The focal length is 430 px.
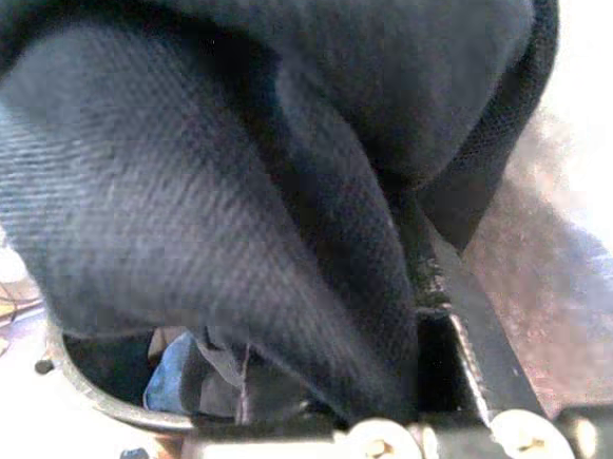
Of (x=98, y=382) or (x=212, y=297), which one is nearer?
(x=212, y=297)

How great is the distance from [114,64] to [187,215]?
23 millimetres

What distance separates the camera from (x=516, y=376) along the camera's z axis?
0.065m

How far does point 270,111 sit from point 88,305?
0.036 meters

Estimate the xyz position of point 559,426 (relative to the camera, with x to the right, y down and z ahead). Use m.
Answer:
(0.038, 0.029, 0.063)

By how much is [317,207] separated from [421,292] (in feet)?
0.067

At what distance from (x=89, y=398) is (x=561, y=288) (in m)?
0.244

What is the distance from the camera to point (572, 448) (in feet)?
0.199

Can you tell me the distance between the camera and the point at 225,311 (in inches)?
2.20

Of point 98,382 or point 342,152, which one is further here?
point 98,382

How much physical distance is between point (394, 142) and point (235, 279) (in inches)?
1.13

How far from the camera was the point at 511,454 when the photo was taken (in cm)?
6.1

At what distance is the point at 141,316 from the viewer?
0.059 m

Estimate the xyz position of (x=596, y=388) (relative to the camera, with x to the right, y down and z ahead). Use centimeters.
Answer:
(6.6, 3.6, 9.5)

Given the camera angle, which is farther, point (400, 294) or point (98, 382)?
point (98, 382)

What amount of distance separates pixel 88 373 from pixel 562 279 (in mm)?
271

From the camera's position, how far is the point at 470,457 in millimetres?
61

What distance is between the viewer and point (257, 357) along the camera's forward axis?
64 millimetres

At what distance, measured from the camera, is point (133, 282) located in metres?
0.054

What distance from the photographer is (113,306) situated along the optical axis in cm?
5.8

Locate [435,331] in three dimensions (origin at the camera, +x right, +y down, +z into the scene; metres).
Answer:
(0.018, 0.014, 0.060)
